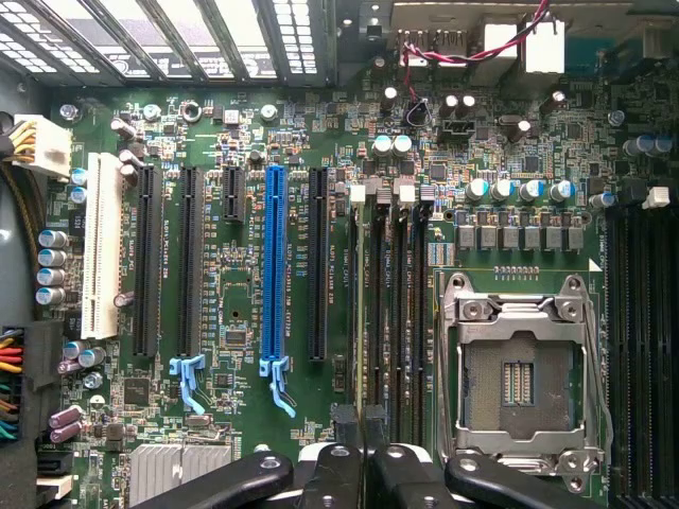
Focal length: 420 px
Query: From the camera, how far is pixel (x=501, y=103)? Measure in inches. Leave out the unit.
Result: 8.1
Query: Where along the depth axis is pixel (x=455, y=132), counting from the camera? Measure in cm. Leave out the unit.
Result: 20.0
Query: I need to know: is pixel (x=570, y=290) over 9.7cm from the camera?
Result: Yes
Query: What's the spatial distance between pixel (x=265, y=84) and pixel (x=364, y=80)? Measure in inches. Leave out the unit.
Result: 1.9
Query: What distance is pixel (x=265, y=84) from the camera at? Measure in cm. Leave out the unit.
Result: 20.5
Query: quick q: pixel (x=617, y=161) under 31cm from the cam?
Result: Yes
